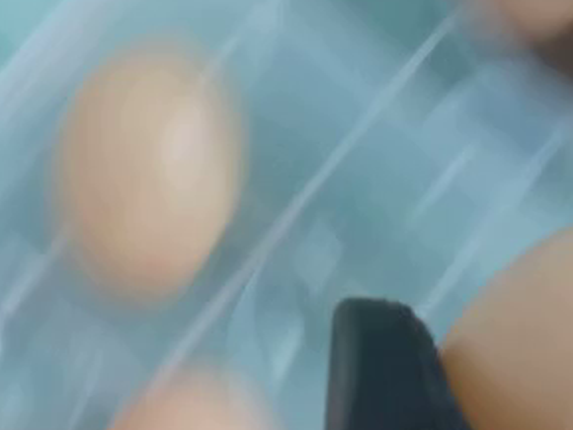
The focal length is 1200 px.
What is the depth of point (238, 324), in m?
0.295
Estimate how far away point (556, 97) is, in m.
0.276
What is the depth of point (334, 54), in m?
0.312
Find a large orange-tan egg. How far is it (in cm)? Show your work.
Pixel: (149, 158)
Edges: (56, 171), (242, 171)
Size in the image = 242 − 56 = 186 px
Real size ≈ 4.4 cm
Distance = focal length × real size ÷ size in the image = 1200 × 4.4 ÷ 186 = 28.4 cm
